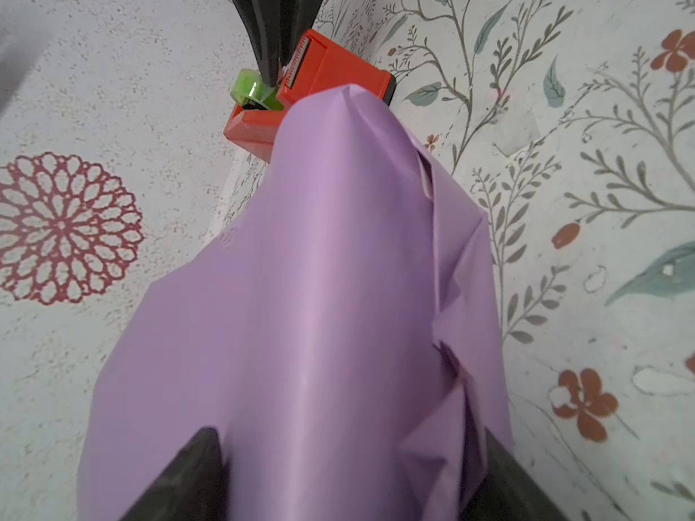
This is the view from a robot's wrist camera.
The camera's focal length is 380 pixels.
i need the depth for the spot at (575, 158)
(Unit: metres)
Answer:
~0.127m.
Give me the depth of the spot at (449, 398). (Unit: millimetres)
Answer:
~76mm.
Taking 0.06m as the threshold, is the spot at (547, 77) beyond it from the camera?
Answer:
Yes.
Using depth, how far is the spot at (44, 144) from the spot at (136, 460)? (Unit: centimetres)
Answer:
~46.3cm.
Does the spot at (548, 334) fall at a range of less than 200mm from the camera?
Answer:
Yes.
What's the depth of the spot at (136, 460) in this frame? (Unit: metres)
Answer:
~0.128m.
